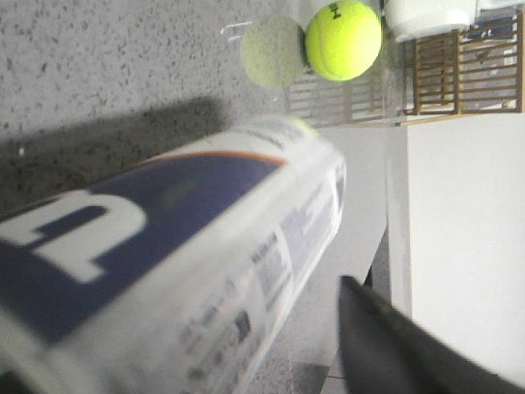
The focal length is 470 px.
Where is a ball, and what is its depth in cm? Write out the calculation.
Pixel: (343, 32)
Edges: (306, 40), (381, 40)
Size in the image = 381 - 306 = 75 px
True size ≈ 6.4 cm
Depth = focal length × true size / size in the image = 470 × 6.4 / 75 = 40.1 cm
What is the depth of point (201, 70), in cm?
23.9
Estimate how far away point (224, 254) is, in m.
0.115
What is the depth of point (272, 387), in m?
0.331
